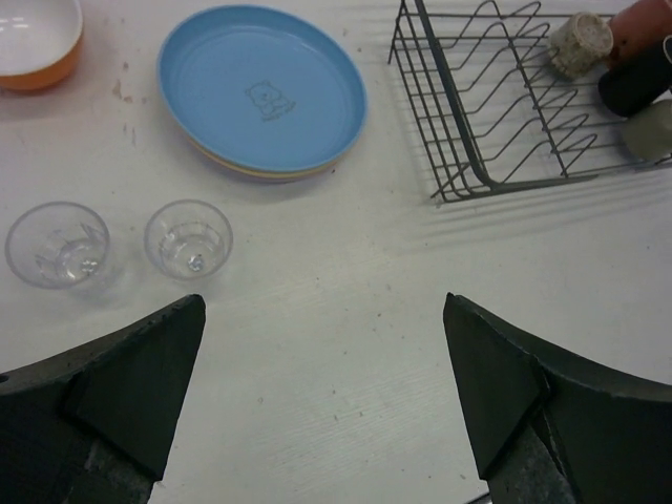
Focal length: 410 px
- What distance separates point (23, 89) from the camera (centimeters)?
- 35.3 cm
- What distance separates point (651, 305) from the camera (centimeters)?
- 49.4 cm
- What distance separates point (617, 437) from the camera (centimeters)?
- 6.4 cm
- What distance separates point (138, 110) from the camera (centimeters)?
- 39.2 cm
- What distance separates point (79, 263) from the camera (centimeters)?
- 34.4 cm
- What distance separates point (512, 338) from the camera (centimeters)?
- 10.3 cm
